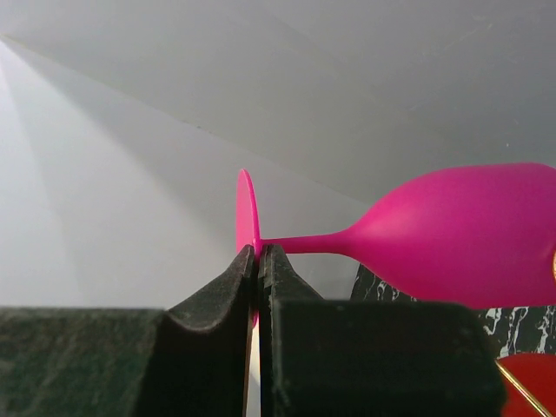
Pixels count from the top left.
**Question:** Is distance camera to point (420, 16) smaller than 530 mm? Return JSON.
**Answer:** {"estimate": true}

**Question:** What is the depth value of point (165, 102)? I need it in mm. Return JSON.
**Answer:** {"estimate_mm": 772}

**Question:** Camera distance of point (527, 62)? I need it in mm. Return JSON.
**Answer:** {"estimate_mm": 371}

**Question:** How far does the camera sit from point (369, 21)? I need it in mm. Return JSON.
**Answer:** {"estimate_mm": 394}

**Question:** What's the distance from my viewpoint to point (327, 46)? I need it in mm. Return JSON.
**Answer:** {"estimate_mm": 455}

